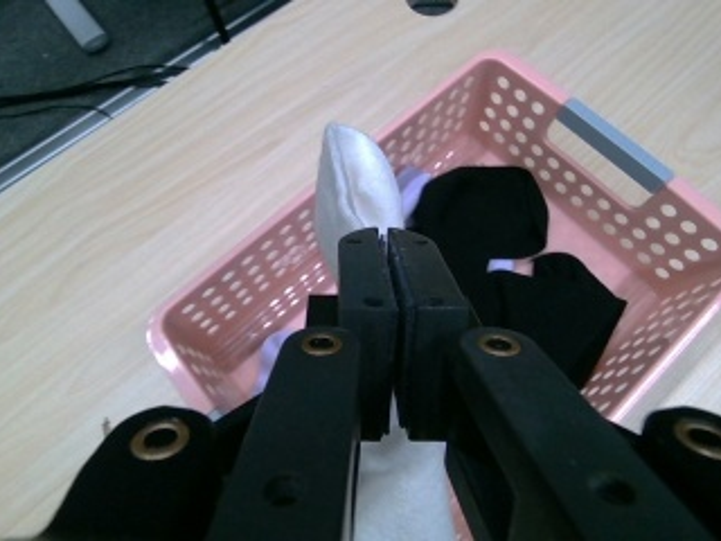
Prompt: Would you say point [456, 409] sits under 6 centimeters away from the camera? Answer in JSON.
Response: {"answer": false}

Prompt: From the camera, how far is point [183, 336]? Give it in cm. No need to be exact. Answer in JSON.
Response: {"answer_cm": 30}

Prompt: camera to the black socks near [562, 307] distance pls
Give it in cm. No need to be exact. Answer in JSON.
Response: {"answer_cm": 33}

Prompt: Please tell me the depth of point [629, 278] as seen from the camera. Give it in cm. No need to be exact. Answer in JSON.
Response: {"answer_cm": 36}

